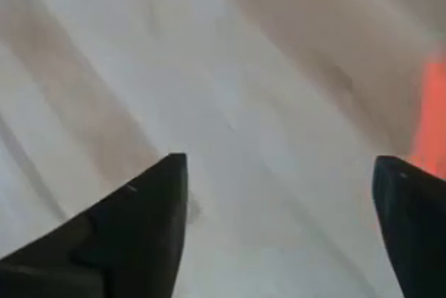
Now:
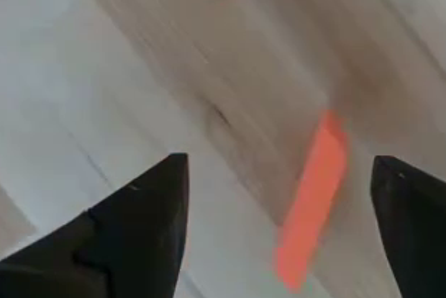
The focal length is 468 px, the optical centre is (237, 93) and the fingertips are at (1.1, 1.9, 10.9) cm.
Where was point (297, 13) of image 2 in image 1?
out of view
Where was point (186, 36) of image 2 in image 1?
[307, 17]
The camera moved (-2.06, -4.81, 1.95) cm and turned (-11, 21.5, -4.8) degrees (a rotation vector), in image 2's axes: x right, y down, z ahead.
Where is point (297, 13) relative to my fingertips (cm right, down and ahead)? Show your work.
Same point in image 1: out of view, so can't triangulate
Depth by eye ≈ 14.9 cm
Right of the camera = (x - centre x) × depth / focal length = (297 - 237) × 14.9 / 468 = 1.9 cm
Down from the camera = (y - centre y) × depth / focal length = (13 - 93) × 14.9 / 468 = -2.5 cm
From the fingertips = (right, down, depth) - fingertips = (1.9, -2.5, 14.9) - (1.1, 1.9, 10.9) = (0.8, -4.4, 4.0) cm
Between the fingers? no
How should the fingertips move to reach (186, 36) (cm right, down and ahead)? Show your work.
Same point in image 1: (307, 17)
Lens distortion: small
Without the rotation = (307, 17) rotated by (11, -21.5, 4.8) degrees = (138, -83)
Parallax in y = -83 - 36 = -119 px
Pixels from centre = -83 - 93 = -176 px
Depth = (focal length × move down - pixels from centre × move ahead) / parallax = (468 × (-4.81) - (-176) × 1.95) / (-119) = (-2251.08 - (-343.2)) / (-119) = -1907.88 / (-119) = 16.0 cm
Right of the camera = (x - centre x) × depth / focal length = (186 - 237) × 16.0 / 468 = -1.7 cm
Down from the camera = (y - centre y) × depth / focal length = (36 - 93) × 16.0 / 468 = -1.9 cm
From the fingertips = (right, down, depth) - fingertips = (-1.7, -1.9, 16.0) - (1.1, 1.9, 10.9) = (-2.8, -3.8, 5.1) cm
Between the fingers? no
